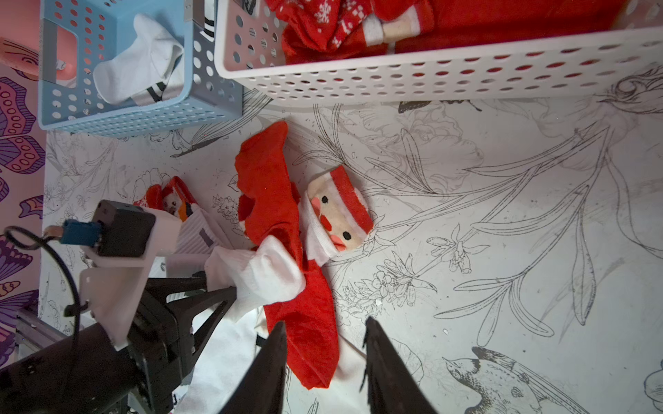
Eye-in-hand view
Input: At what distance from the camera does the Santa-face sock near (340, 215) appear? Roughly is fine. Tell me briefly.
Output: About 21 centimeters from the camera.
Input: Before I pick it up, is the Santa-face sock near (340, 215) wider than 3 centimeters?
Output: Yes.
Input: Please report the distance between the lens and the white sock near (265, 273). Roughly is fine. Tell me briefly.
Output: The white sock near (265, 273) sits about 22 centimeters away.
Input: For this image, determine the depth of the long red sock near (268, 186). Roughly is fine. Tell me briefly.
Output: 22 centimeters, roughly.
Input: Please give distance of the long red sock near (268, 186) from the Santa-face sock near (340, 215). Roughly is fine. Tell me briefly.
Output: About 7 centimeters, straight-line.
